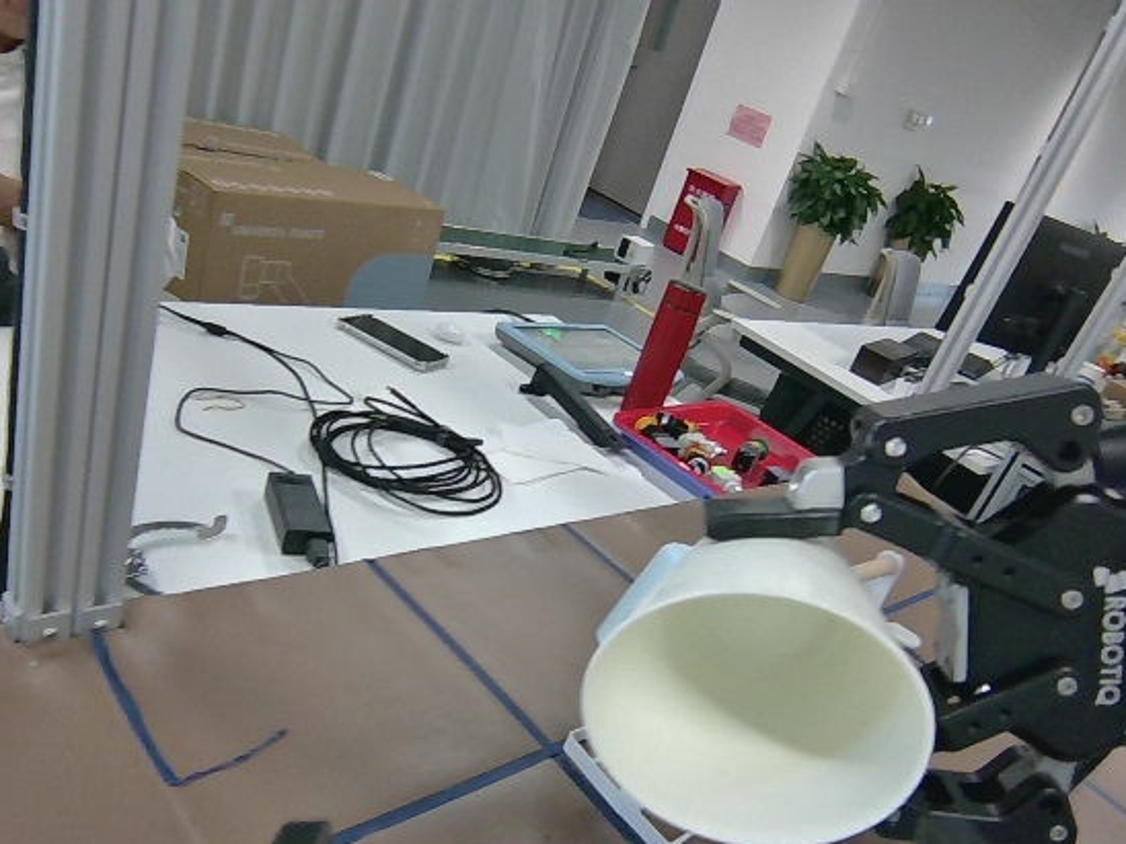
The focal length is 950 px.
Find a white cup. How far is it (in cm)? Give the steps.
Position in the image: (757, 709)
Opposite edges: (656, 813), (870, 600)
Size in pixels = sqrt((870 - 656)^2 + (813 - 600)^2) = 302 px
Actual size: about 8.8 cm
Distance from the camera = focal length * actual size / size in pixels = 950 * 8.8 / 302 = 27.7 cm
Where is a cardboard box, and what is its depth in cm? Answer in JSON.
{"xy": [282, 226], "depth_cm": 290.6}
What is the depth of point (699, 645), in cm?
30.3
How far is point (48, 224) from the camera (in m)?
0.462
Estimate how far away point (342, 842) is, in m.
0.551
